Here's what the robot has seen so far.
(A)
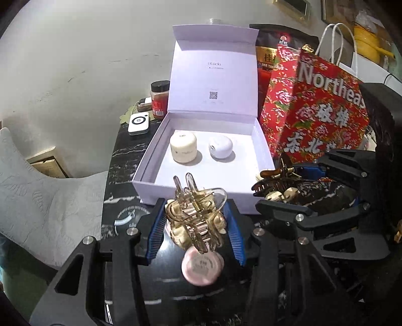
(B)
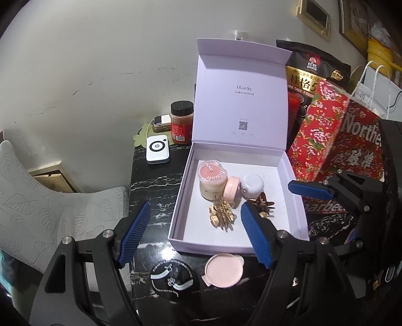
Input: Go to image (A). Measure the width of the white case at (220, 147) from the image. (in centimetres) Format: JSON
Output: {"value_cm": 4.9}
